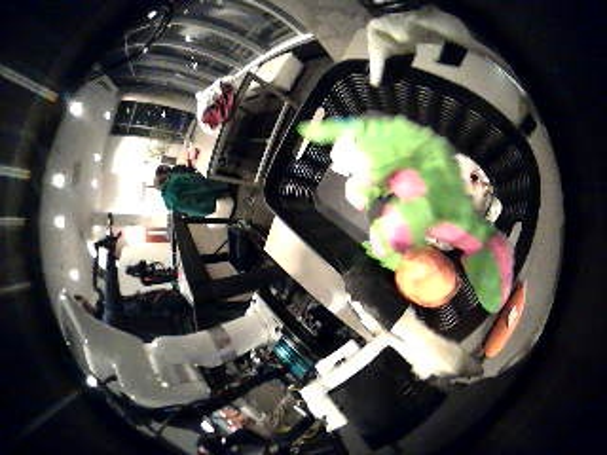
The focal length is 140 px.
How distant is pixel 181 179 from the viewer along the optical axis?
1327 mm

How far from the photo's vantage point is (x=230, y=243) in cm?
132.7

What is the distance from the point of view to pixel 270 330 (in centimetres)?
34.1

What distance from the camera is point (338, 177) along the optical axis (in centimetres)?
30.3

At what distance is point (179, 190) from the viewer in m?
1.298

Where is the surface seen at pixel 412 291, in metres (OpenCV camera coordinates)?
(0.146, 0.089, 0.146)

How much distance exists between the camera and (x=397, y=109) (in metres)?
0.189

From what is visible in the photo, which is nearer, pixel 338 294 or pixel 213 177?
pixel 338 294

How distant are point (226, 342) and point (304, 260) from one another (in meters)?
0.295

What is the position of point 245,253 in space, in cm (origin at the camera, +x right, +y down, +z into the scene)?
(-51.7, 27.1, 124.6)

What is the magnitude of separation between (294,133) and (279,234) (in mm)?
280

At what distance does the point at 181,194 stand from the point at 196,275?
1.376 metres

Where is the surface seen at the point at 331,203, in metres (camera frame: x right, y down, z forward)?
(0.065, -0.045, 0.314)

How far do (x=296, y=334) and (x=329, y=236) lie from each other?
11.20 inches

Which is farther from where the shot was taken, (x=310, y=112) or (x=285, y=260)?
(x=285, y=260)

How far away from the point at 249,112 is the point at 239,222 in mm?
1943

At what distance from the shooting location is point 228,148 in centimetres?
222.7

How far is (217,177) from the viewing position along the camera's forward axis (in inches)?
41.97

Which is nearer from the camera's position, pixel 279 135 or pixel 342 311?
pixel 342 311

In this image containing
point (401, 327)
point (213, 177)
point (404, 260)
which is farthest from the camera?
point (213, 177)

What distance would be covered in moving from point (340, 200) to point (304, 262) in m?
0.183

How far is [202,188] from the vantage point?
5.066 ft

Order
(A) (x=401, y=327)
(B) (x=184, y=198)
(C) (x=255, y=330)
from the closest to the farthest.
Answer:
(A) (x=401, y=327), (C) (x=255, y=330), (B) (x=184, y=198)
